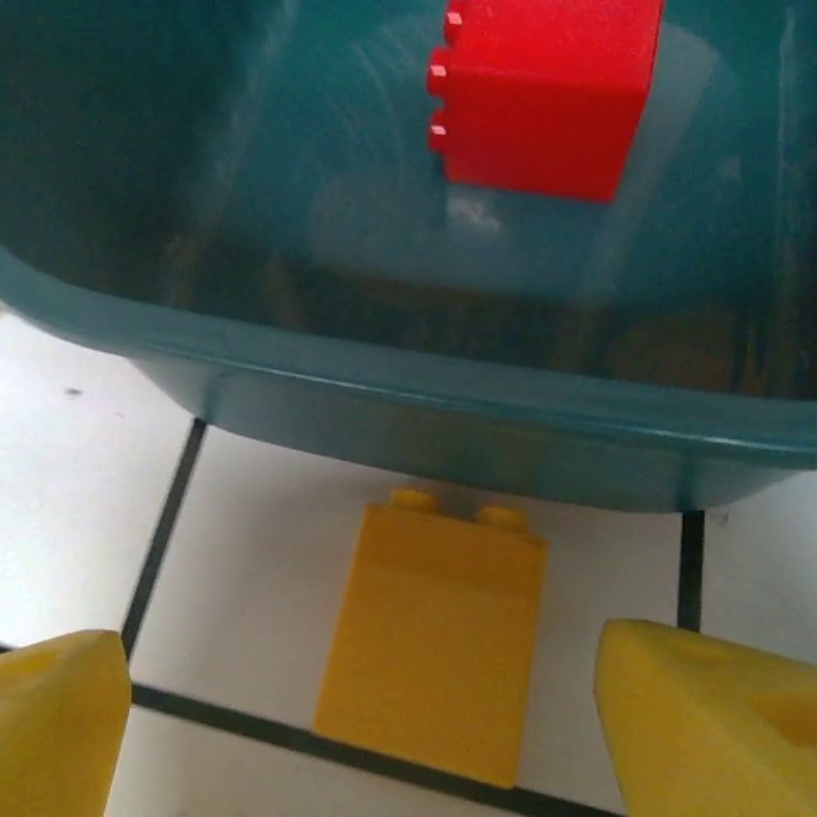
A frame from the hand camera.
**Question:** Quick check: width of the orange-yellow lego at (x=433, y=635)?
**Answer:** Close to 0.031 metres.

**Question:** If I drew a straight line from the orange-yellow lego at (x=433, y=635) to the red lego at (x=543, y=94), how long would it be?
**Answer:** My estimate is 0.104 metres.

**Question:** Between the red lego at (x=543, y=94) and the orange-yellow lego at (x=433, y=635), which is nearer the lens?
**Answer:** The orange-yellow lego is the nearer one.

